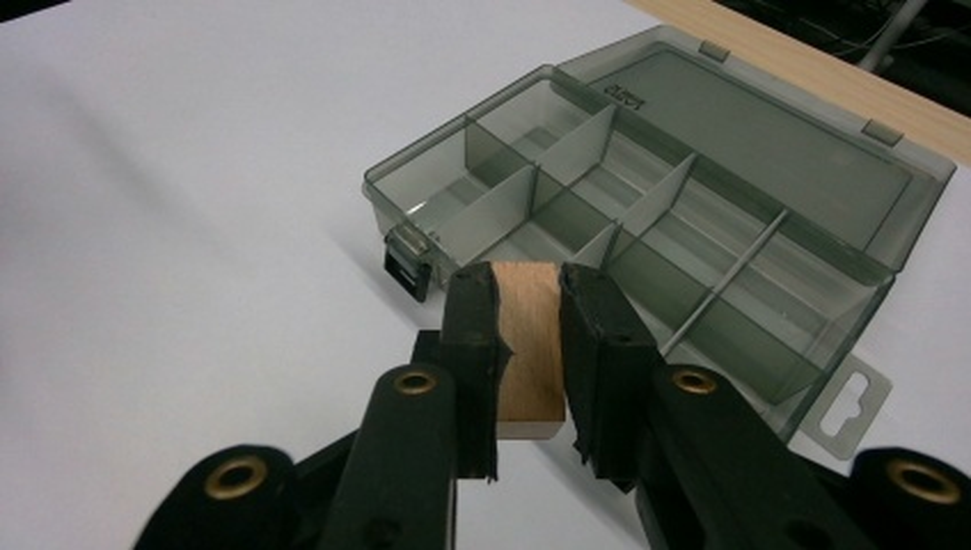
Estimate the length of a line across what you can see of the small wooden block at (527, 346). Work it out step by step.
Physical span ≈ 3.3 cm
Edges: (525, 263), (531, 439)
Span in the image = sqrt((531 - 525)^2 + (439 - 263)^2) = 176 px
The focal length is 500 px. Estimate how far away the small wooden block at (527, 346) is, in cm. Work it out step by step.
Depth = focal length * physical span / span in the image = 500 * 3.3 / 176 = 9.4 cm
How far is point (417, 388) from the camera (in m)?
0.07
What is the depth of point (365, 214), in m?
0.27
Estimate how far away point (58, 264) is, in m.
0.24
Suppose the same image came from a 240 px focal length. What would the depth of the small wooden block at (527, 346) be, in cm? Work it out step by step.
Depth = focal length * physical span / span in the image = 240 * 3.3 / 176 = 4.5 cm
